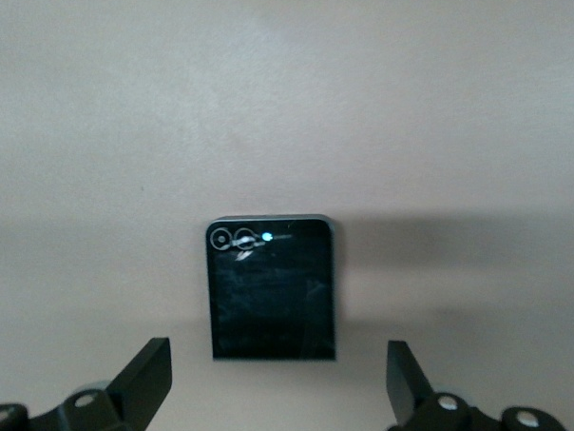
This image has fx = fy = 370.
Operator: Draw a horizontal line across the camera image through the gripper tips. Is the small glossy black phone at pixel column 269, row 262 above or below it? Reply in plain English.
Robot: In the camera image, the small glossy black phone at pixel column 269, row 262 is above the gripper tips.
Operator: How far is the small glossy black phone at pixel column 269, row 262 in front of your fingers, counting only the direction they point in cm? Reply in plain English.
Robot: About 3.9 cm along the axis.
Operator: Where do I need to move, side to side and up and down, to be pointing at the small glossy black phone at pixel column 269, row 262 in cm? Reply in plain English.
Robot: The move is 0.9 cm to the left and 3.0 cm up.
